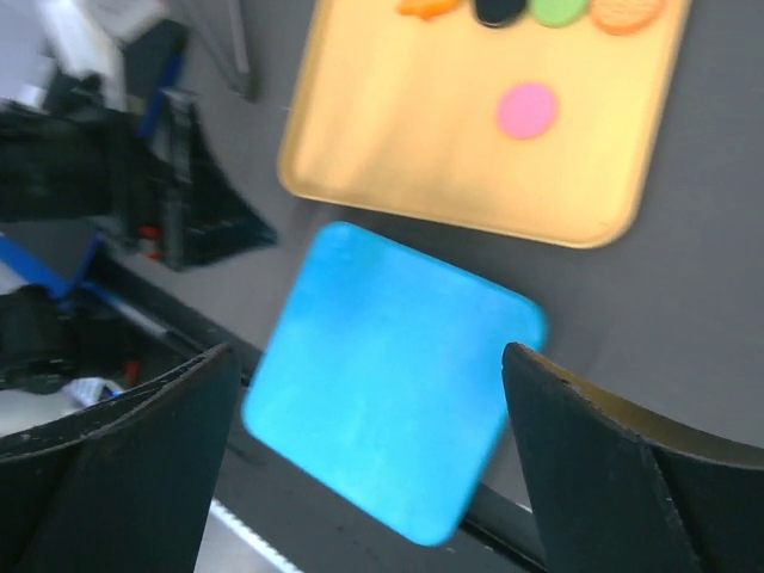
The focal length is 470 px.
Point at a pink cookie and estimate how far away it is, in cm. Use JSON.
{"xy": [527, 114], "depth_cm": 36.8}
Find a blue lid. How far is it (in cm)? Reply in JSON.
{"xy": [377, 390], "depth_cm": 33.2}
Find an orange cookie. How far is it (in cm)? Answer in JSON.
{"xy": [618, 17], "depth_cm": 34.3}
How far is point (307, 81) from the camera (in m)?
0.453
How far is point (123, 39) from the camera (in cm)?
25.5
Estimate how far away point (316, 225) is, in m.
0.443
